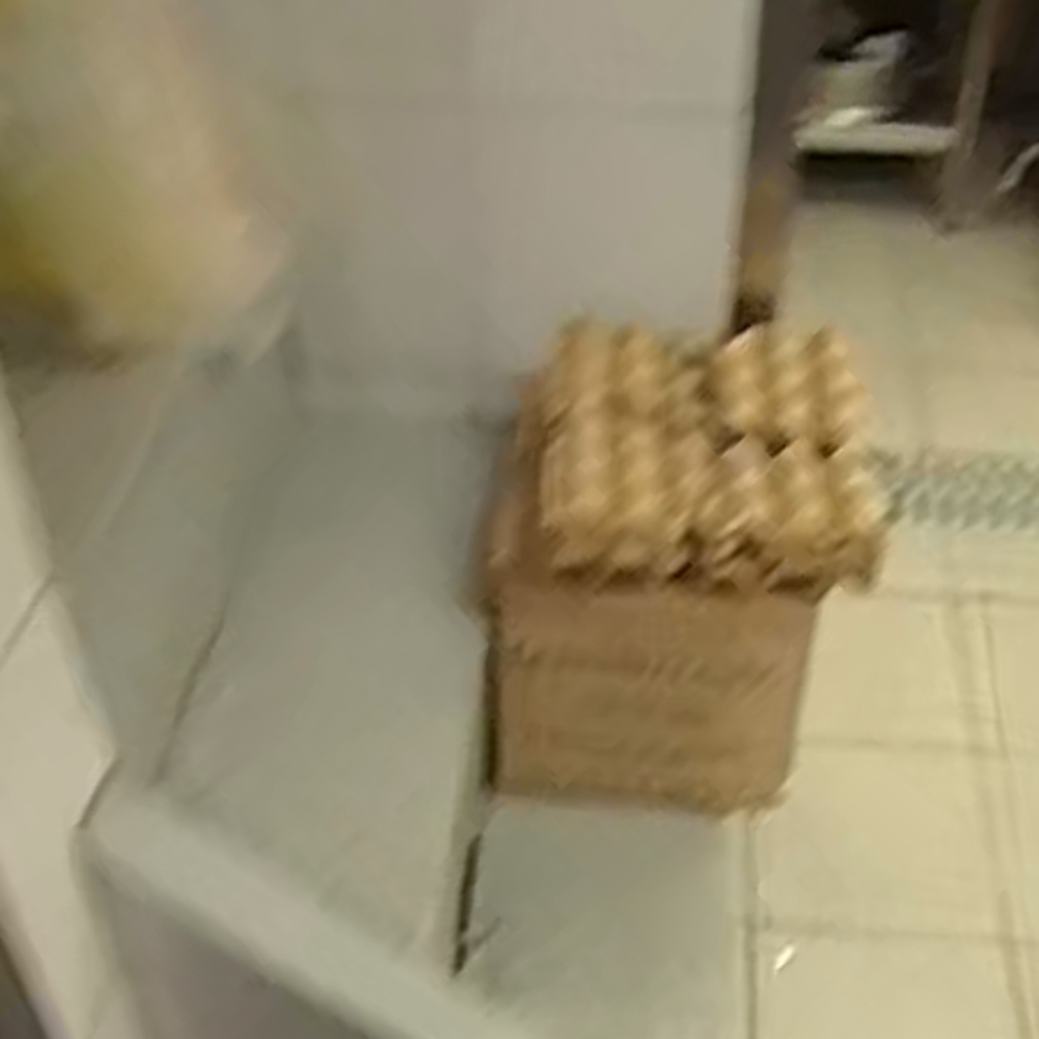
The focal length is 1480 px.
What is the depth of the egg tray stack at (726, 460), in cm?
135.5
